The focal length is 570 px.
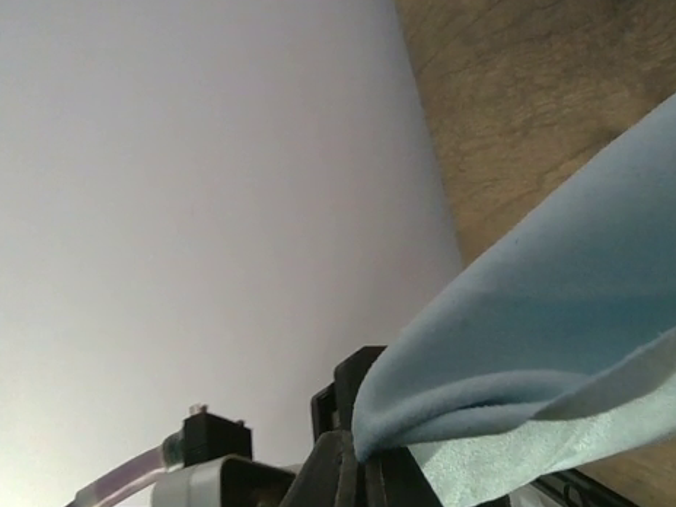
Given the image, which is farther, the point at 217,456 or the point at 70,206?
the point at 70,206

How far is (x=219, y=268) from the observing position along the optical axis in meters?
0.694

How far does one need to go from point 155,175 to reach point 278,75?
0.642 ft

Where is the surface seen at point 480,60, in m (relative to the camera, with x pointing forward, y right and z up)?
(0.544, 0.137, 0.186)

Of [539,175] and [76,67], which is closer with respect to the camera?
[539,175]

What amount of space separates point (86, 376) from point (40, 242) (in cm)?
16.1

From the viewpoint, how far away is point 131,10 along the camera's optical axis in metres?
0.666

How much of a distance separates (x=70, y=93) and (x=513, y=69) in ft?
1.587

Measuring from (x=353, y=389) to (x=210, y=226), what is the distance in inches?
20.67

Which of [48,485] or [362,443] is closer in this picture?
[362,443]

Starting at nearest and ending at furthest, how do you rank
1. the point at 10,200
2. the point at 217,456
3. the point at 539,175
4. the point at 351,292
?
the point at 217,456, the point at 539,175, the point at 10,200, the point at 351,292

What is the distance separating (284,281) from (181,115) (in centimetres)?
23.5

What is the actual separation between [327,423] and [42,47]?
0.617m

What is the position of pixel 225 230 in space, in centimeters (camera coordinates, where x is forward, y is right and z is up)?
(69.5, -13.7, 2.7)

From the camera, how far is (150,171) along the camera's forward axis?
67.3 cm

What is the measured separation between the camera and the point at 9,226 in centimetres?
63.4

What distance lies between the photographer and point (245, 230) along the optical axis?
2.301ft

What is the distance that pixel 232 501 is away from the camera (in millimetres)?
141

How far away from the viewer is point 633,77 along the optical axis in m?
0.377

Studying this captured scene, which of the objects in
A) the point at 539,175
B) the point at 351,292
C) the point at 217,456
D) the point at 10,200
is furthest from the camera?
the point at 351,292

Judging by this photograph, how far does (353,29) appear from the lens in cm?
73.2

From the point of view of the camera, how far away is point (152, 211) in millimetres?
674

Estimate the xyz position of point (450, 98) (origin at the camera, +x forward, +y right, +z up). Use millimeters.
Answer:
(622, 124, 170)
